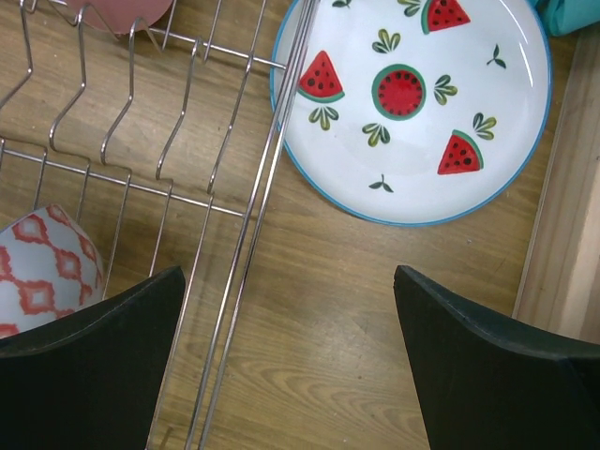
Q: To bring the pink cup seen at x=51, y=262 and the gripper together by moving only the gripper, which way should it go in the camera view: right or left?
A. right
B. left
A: B
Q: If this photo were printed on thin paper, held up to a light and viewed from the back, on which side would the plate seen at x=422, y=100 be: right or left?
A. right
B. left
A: B
